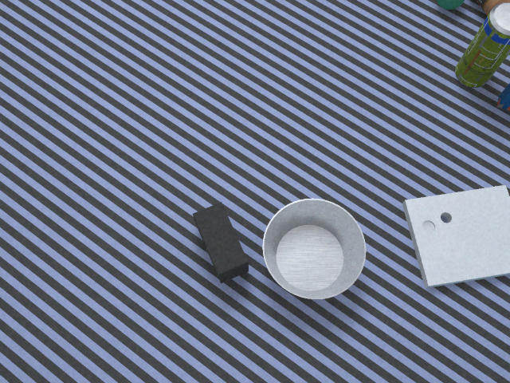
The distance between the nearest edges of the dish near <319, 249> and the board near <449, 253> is 0.088 m.
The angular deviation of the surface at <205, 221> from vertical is 90 degrees.
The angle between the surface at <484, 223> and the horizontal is 0 degrees.
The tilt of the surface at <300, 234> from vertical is 90 degrees.
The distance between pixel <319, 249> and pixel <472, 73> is 0.348 m.
